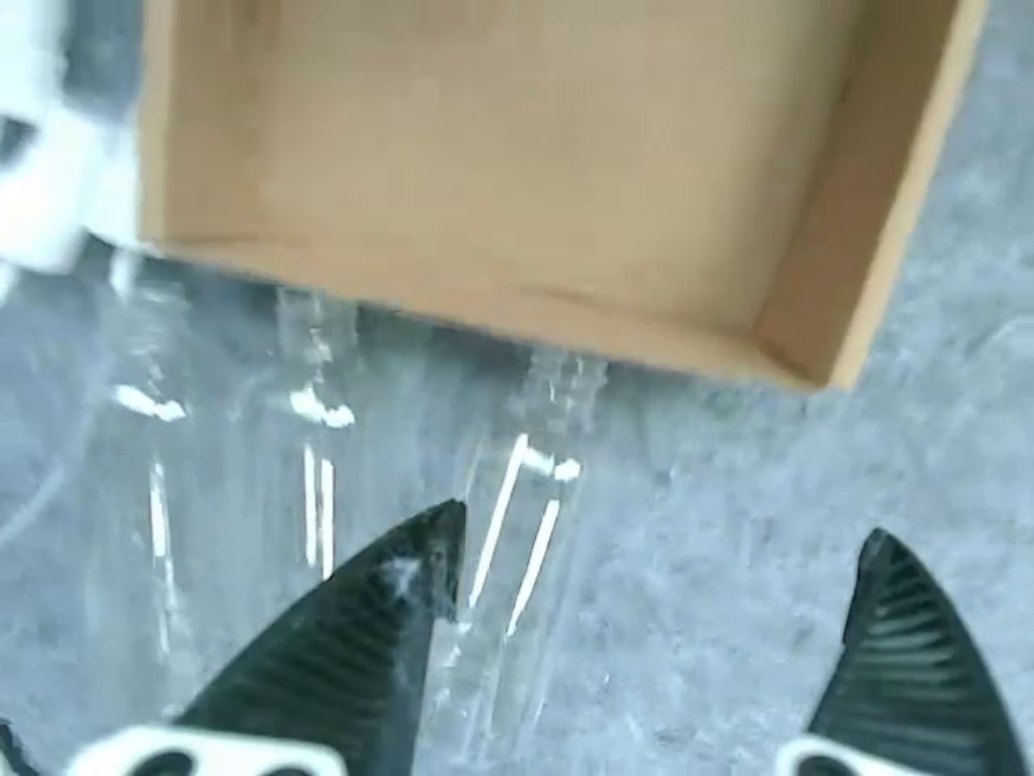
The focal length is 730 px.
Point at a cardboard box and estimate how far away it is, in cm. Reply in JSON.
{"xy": [680, 185], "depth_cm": 18.3}
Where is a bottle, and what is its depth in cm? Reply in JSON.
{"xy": [299, 484], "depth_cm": 21.0}
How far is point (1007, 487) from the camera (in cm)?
20.4
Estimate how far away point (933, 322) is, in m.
0.19
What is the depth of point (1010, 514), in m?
0.21
